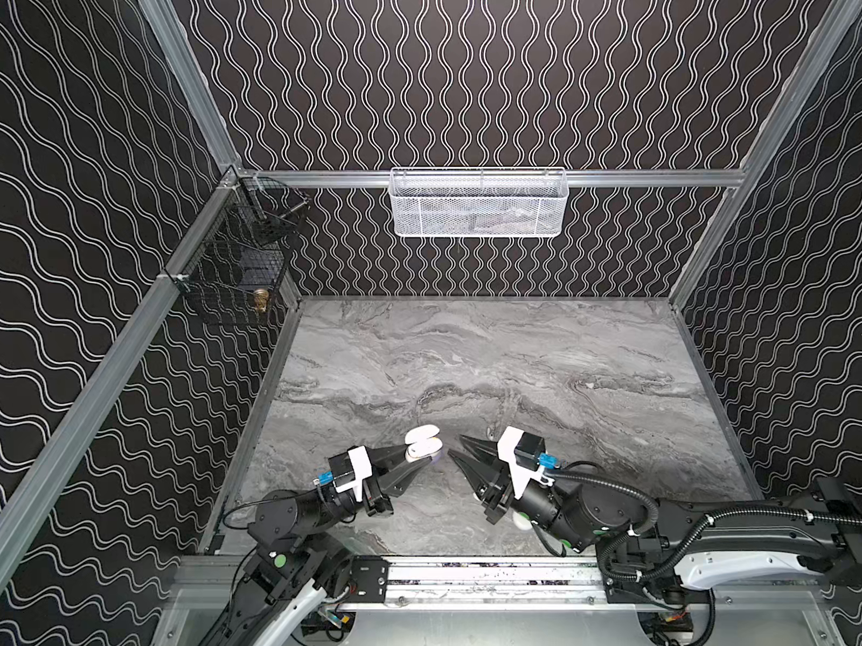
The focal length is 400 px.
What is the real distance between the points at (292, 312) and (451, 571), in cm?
89.4
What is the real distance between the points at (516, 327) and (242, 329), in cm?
72.3
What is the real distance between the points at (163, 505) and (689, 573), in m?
0.907
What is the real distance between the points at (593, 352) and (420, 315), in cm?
50.6
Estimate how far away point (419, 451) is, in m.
0.571
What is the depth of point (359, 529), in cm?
82.4
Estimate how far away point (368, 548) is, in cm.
80.2
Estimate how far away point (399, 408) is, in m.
0.999
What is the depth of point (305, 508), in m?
0.491
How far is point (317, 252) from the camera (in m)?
1.142
